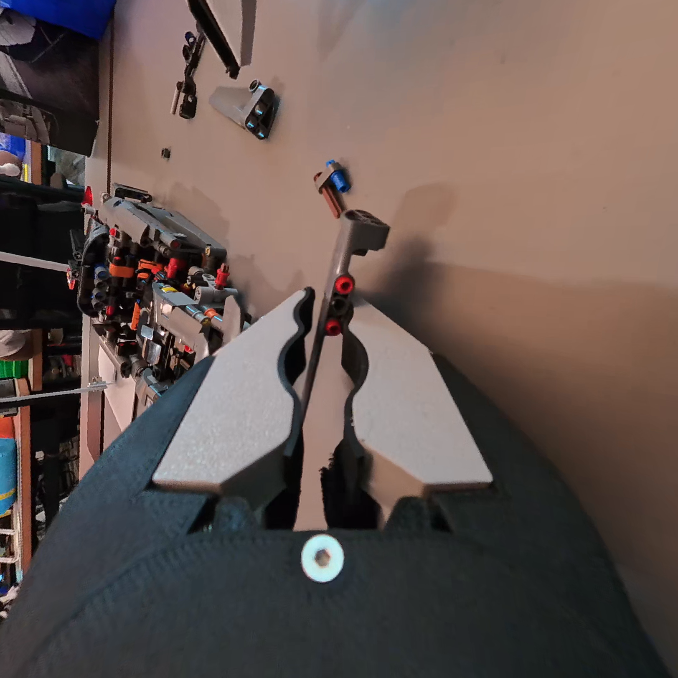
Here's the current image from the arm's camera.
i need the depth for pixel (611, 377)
Roughly 91 millimeters from the viewpoint.
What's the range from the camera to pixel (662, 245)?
The camera is 83 millimeters from pixel (662, 245).
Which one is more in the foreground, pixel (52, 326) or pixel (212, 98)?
Pixel (212, 98) is nearer the lens.
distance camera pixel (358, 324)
It's about 108 millimeters away.
